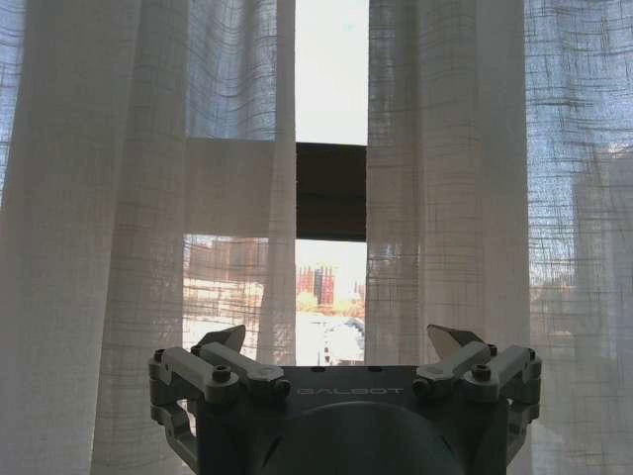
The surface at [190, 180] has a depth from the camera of 40.4 centimetres.
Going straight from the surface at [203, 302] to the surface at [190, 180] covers 12.6 centimetres.
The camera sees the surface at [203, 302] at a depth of 38.5 centimetres.
